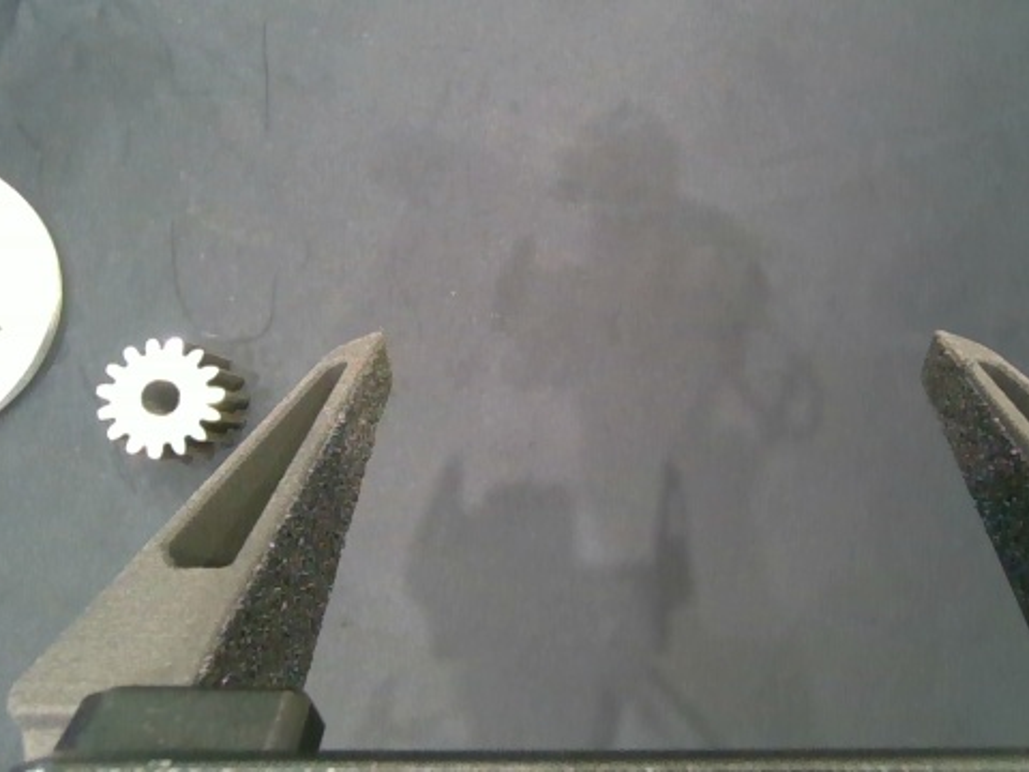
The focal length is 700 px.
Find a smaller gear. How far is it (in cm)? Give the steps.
Pixel: (176, 406)
Opposite edges: (172, 339), (172, 455)
Apparent span = 455 − 339 = 116 px
Real span ≈ 4.9 cm
Depth = focal length × real span / apparent span = 700 × 4.9 / 116 = 29.6 cm
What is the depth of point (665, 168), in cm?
35.9
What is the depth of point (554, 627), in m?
0.327
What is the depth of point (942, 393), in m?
0.126
